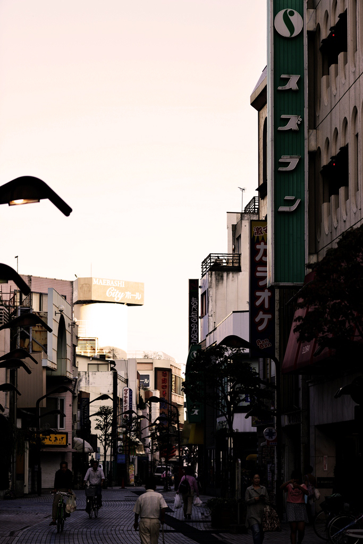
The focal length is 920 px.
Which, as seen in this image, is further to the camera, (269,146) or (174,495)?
(174,495)

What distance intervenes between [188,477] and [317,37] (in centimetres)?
1647

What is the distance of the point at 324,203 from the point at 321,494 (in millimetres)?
9722

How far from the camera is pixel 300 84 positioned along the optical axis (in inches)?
1188

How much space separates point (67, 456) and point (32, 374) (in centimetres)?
1238

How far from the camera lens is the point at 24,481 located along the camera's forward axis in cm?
5925

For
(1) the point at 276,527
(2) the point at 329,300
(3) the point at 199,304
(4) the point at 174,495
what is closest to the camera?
(2) the point at 329,300

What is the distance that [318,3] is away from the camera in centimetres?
3247

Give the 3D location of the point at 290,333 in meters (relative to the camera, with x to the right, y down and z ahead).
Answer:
(3.80, 2.13, 31.97)

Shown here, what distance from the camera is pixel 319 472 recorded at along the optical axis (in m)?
31.1

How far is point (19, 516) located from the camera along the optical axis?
3259 cm

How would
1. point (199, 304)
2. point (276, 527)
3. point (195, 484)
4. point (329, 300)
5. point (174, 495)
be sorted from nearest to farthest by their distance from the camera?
point (329, 300), point (276, 527), point (195, 484), point (174, 495), point (199, 304)

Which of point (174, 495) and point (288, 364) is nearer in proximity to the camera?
point (288, 364)

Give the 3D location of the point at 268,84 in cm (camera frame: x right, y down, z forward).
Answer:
(284, -615, 3014)

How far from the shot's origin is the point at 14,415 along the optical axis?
49094 mm

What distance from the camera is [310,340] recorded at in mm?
18000

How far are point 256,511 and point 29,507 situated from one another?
22570 millimetres

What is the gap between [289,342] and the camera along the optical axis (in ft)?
103

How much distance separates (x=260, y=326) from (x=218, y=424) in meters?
24.2

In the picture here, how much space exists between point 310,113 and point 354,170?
581 cm

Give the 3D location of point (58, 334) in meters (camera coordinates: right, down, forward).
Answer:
(-10.55, 5.36, 79.06)

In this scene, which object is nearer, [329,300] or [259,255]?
[329,300]

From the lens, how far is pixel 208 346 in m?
71.0
